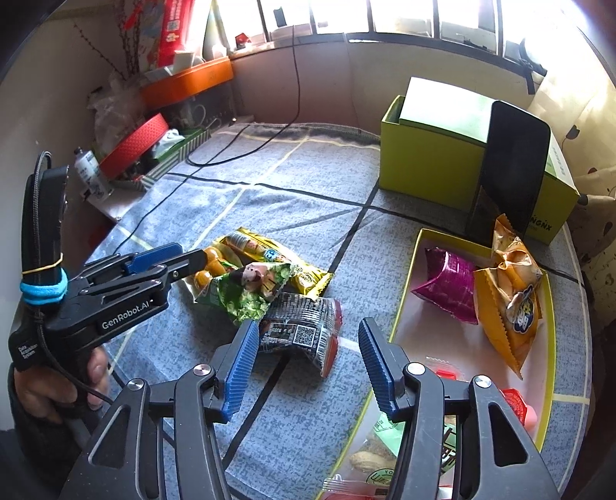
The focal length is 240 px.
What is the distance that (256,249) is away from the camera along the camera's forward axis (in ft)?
0.730

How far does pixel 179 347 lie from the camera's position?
190 mm

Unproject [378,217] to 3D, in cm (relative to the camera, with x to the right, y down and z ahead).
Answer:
(7.8, -4.9, 25.2)

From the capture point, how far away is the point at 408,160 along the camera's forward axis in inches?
9.44

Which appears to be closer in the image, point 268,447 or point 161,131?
point 268,447

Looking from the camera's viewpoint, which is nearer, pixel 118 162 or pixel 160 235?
pixel 160 235

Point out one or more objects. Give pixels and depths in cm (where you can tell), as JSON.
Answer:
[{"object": "yellow tray", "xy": [549, 326]}, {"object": "dark QR-code packet", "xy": [302, 332], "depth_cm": 16.1}]

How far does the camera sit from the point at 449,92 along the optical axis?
0.712 feet

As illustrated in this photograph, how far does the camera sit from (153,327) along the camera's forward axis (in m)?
0.205

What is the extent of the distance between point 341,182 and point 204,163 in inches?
11.42

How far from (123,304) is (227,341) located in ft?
0.348

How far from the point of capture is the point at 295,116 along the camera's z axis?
0.548 meters

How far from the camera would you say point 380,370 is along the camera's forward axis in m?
0.080

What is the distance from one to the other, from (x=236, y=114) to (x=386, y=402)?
0.780 metres

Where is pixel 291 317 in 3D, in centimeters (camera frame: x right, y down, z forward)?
(-1.2, 4.1, 17.2)

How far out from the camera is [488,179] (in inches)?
7.21

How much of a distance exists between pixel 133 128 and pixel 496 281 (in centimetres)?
85.3

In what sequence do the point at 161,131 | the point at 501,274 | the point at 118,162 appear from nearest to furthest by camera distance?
the point at 501,274
the point at 118,162
the point at 161,131
